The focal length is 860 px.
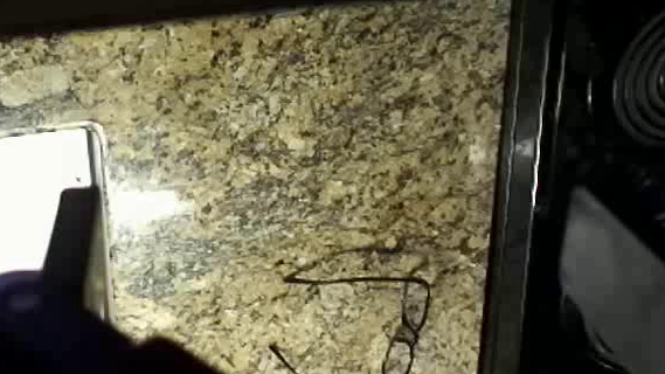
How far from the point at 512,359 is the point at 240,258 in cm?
34.5

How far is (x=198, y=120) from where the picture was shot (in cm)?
78.0

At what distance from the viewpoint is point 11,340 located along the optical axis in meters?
0.103

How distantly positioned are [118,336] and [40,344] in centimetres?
1.0

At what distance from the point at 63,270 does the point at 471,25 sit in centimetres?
76.8

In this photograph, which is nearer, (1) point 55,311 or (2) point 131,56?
(1) point 55,311

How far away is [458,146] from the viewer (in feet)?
2.967

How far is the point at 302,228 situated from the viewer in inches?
34.35

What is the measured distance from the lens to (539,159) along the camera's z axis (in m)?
0.908

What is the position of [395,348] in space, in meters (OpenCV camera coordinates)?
(0.065, 0.177, 0.980)

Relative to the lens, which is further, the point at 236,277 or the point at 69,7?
the point at 236,277

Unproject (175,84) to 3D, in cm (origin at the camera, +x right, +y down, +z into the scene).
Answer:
(-14.0, -9.2, 75.8)

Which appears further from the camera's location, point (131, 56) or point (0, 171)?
point (0, 171)

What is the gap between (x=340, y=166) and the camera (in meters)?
0.860

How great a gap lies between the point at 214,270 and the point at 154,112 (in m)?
0.182

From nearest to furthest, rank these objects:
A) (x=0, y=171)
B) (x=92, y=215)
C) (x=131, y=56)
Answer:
(x=92, y=215)
(x=131, y=56)
(x=0, y=171)

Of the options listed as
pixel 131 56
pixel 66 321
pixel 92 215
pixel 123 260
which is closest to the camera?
pixel 66 321

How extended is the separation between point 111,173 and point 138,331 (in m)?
0.177

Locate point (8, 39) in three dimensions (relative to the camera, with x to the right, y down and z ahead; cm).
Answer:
(-27.2, -12.5, 68.5)

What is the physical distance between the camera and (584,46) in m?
0.846

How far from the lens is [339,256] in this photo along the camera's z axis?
90.3cm

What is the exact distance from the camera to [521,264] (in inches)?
38.06

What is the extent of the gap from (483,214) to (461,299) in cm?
10.2
